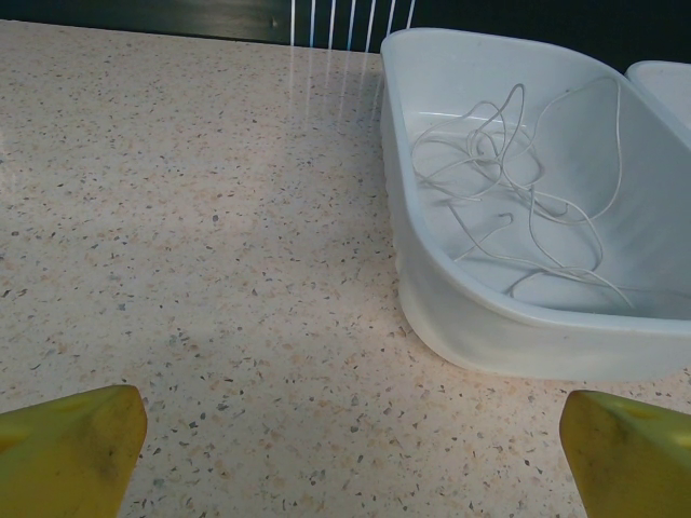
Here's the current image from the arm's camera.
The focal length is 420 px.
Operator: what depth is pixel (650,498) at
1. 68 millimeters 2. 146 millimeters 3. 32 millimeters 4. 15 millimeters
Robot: 1. 68 millimeters
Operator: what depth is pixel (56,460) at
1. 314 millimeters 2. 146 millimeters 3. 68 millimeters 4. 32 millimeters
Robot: 3. 68 millimeters
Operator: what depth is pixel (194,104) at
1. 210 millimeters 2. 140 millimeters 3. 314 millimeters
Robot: 3. 314 millimeters
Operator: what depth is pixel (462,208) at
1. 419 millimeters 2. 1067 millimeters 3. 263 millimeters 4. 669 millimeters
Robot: 3. 263 millimeters
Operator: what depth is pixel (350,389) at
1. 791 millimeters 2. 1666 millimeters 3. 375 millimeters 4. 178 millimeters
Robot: 4. 178 millimeters
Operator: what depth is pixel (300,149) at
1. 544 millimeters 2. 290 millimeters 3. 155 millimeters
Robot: 2. 290 millimeters
